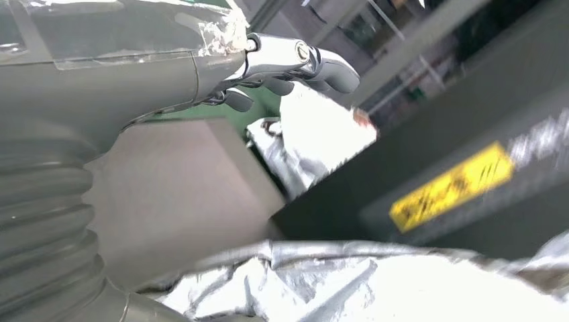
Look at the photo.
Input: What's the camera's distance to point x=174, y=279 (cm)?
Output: It's about 19 cm away.
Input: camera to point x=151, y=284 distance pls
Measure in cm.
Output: Roughly 18 cm.
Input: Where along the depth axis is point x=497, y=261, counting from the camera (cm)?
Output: Looks like 20 cm.
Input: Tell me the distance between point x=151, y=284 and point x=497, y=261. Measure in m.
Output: Looks like 0.23 m.
